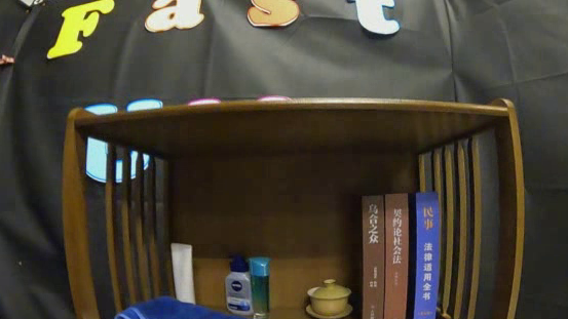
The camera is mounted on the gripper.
distance the point at [327, 243] and the white tube seen at [182, 272]
a) 29.8 centimeters b) 141.9 centimeters c) 65.0 centimeters
a
Is the gap between the camera and the point at [233, 42] smaller than 200 centimeters?
a) Yes b) No
a
How far from the camera would you say the lidded cup seen at [329, 297] is?
a) 106.7 centimeters b) 54.7 centimeters
b
Is the white tube seen at [182, 272] more distant from the camera than 20 centimeters?
a) Yes b) No
a
What's the distance between the lidded cup seen at [329, 297] and the cabinet seen at [295, 248]?
a) 14.8 centimeters b) 8.6 centimeters
a
The point at [381, 297] further away than the cabinet seen at [295, 248]?
a) No b) Yes
a
Relative to the camera, is the point at [327, 243] nearer than the point at [154, 6]?
a) No b) Yes
b
